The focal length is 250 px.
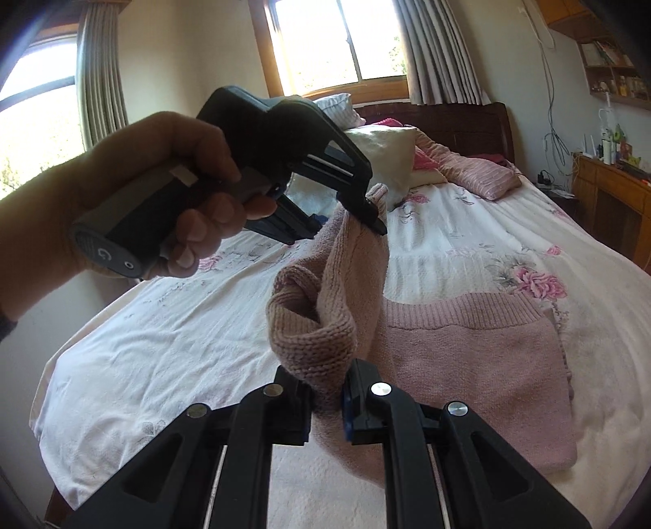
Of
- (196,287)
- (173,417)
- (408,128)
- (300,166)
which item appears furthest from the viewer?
(408,128)

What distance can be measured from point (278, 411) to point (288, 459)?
217 millimetres

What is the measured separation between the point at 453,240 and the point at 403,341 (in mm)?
359

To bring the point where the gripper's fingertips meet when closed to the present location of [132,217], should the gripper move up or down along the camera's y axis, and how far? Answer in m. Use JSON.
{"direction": "up", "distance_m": 0.067}

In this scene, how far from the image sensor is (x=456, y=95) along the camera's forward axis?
46.45 inches

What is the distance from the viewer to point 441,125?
4.335ft

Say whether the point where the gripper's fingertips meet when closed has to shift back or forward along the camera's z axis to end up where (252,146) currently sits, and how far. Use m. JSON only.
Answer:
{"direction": "forward", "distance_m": 0.035}

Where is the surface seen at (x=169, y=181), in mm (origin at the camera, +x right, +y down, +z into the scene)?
(-84, -52, 110)

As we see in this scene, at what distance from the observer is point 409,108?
1.323 metres

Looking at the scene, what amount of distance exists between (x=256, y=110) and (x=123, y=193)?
4.40 inches

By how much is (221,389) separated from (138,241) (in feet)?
0.941

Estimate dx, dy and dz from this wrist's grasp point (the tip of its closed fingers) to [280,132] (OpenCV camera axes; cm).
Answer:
(-3.4, -14.8, 3.9)

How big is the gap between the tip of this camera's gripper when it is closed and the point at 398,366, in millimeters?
196

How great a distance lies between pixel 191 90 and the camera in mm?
1491

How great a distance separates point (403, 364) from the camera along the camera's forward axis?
287 mm

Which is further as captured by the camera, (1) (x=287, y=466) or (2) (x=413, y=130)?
(2) (x=413, y=130)

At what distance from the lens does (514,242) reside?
475mm

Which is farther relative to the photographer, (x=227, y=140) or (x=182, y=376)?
(x=182, y=376)

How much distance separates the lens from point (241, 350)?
38.0cm

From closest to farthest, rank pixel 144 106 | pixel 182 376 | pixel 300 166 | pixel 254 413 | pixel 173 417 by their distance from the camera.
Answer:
pixel 254 413
pixel 300 166
pixel 173 417
pixel 182 376
pixel 144 106

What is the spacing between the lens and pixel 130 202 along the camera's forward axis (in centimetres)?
9.7

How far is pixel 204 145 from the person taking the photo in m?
0.121

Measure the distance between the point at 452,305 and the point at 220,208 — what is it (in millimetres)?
350

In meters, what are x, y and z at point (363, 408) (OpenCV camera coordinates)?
(0.013, 0.044, 0.075)

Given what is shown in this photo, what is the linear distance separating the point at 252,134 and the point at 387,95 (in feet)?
5.678

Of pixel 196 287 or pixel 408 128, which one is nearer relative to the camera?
pixel 196 287

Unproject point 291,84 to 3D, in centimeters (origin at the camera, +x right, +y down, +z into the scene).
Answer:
(-26.0, -155.7, 156.8)
